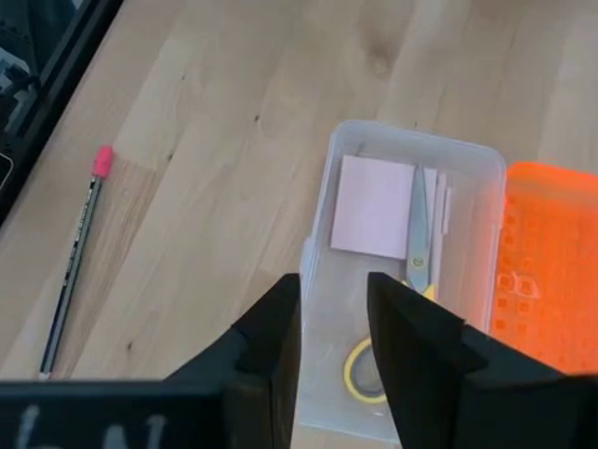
Prompt: What left-right and up-down translation of the end effector aligns it with the orange lid, leaving depth alone?
A) right: 22 cm and down: 11 cm
B) right: 22 cm and up: 11 cm
C) left: 22 cm and up: 11 cm
D) left: 22 cm and down: 11 cm
Response: A

Prompt: Given the gripper's current pointing direction, how far ahead of the fingertips is the orange lid?
A) 26 cm
B) 19 cm
Response: B

Prompt: Which direction and how far sideways to align the fingertips with the yellow-handled scissors at (369,393)?
A) right: 4 cm
B) left: 4 cm
Response: A

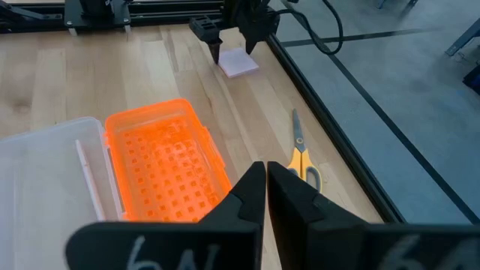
Prompt: What left-right and up-down translation of the end effector aligns it with the orange lid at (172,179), leaving depth alone?
A) left: 11 cm and up: 13 cm
B) left: 11 cm and down: 13 cm
C) right: 11 cm and down: 13 cm
D) right: 11 cm and up: 13 cm
Response: B

Prompt: Given the gripper's current pointing direction, how far ahead of the fingertips is the yellow-handled scissors?
A) 27 cm
B) 78 cm
C) 46 cm
Response: A

Prompt: Which direction and how far sideways to align the fingertips with the yellow-handled scissors?
A) right: 9 cm
B) left: 9 cm
Response: A

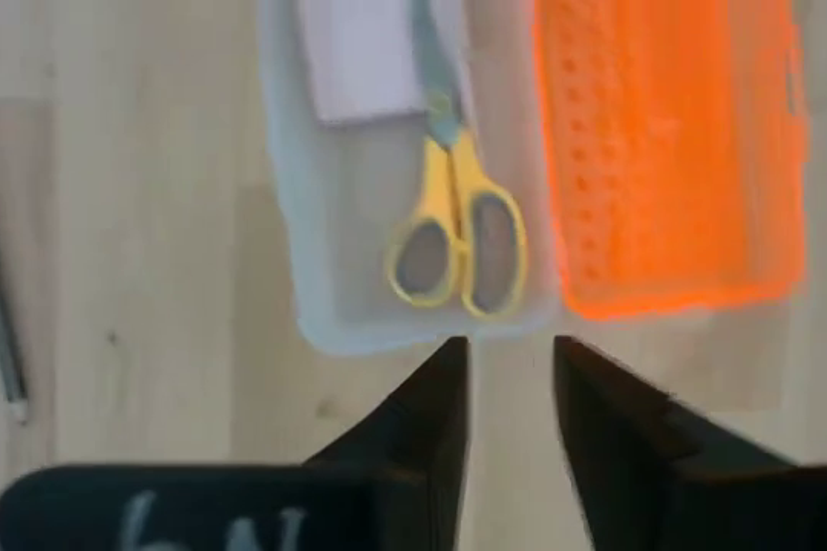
Prompt: Given the gripper's current pointing direction, how far ahead of the fingertips is the yellow-handled scissors?
A) 28 cm
B) 5 cm
C) 9 cm
D) 16 cm
Response: D

Prompt: Which direction and how far sideways to align the fingertips with the yellow-handled scissors, in centimetres? A rough figure will do.
Response: Left: 1 cm.

